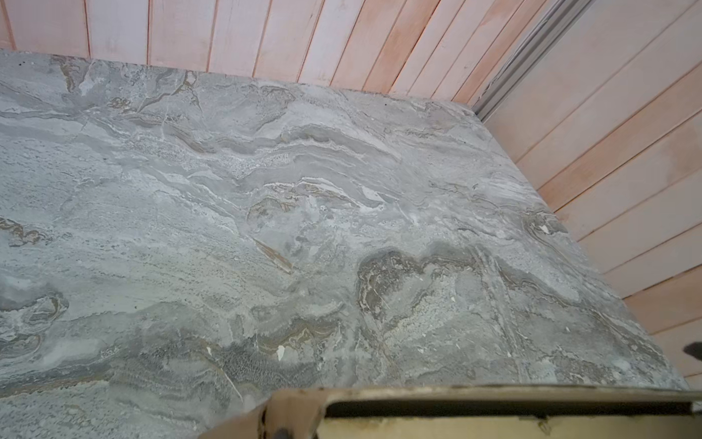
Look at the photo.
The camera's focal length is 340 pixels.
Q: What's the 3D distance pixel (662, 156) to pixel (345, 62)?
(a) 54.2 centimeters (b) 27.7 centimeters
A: a
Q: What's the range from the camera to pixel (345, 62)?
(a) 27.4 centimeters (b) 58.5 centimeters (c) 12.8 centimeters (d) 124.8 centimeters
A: b
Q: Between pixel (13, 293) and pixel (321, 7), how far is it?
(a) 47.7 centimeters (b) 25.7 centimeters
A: a
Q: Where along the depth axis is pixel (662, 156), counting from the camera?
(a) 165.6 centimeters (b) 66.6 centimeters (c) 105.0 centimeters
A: b
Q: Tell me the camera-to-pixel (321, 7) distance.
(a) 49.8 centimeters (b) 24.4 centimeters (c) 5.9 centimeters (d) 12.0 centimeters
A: a
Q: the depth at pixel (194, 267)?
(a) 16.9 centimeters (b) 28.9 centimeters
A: b
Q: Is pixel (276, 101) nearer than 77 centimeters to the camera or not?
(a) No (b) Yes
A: b
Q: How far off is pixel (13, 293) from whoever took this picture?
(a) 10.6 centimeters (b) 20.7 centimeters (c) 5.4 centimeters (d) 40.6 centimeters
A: b
